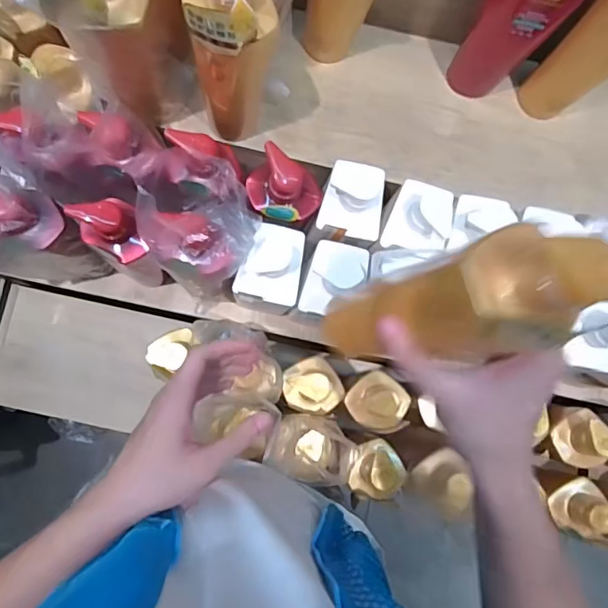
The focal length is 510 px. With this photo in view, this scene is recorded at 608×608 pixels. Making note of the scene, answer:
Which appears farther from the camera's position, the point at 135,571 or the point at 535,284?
the point at 135,571

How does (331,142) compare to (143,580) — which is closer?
(143,580)

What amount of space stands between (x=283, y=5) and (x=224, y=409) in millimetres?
447

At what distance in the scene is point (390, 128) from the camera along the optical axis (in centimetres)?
64.8

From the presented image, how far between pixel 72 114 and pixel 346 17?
31.5 centimetres

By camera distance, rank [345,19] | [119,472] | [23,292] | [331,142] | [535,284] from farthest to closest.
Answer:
[23,292] > [331,142] > [345,19] > [119,472] > [535,284]

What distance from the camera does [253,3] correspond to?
42.8 cm

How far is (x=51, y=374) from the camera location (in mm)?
821

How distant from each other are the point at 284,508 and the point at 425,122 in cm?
47.9

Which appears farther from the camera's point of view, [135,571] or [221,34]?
[221,34]

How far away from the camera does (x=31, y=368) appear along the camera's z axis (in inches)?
32.09

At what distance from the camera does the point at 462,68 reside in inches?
25.07

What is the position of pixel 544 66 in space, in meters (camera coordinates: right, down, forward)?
(0.273, -0.275, 0.624)

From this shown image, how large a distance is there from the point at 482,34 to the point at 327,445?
19.88 inches

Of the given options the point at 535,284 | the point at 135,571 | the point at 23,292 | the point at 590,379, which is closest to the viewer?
the point at 535,284

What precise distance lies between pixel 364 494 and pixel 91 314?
0.51 meters

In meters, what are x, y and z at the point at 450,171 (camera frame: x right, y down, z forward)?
(0.175, -0.163, 0.651)

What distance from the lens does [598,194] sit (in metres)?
0.66

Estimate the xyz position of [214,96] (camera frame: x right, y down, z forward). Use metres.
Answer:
(-0.094, -0.214, 0.521)

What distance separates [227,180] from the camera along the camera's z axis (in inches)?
20.68

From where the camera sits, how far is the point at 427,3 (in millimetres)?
605

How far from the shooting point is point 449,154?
0.65m

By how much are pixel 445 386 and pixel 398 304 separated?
0.207 ft
